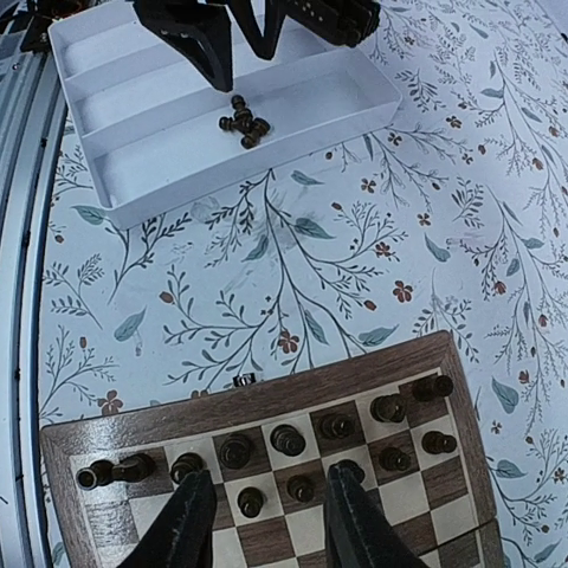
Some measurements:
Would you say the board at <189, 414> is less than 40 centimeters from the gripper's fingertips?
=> Yep
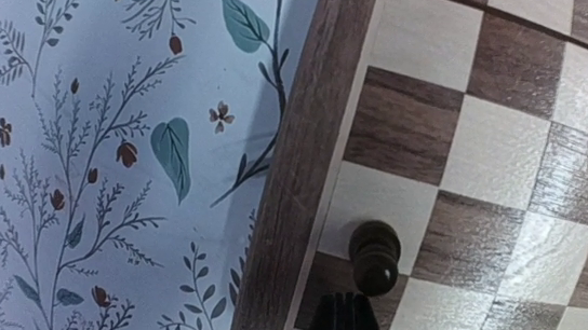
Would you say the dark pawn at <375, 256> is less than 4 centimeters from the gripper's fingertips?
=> Yep
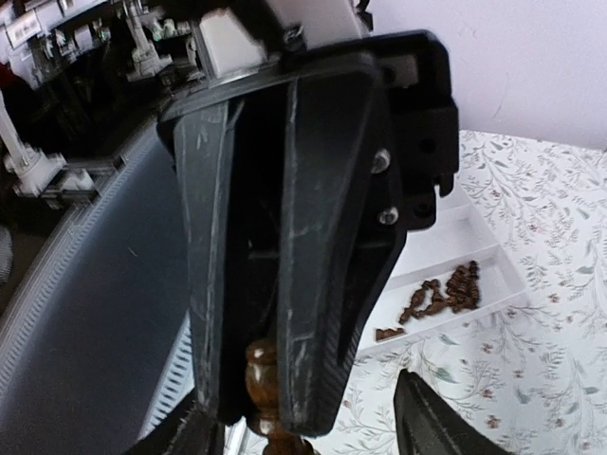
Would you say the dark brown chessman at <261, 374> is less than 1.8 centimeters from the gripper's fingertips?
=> Nope
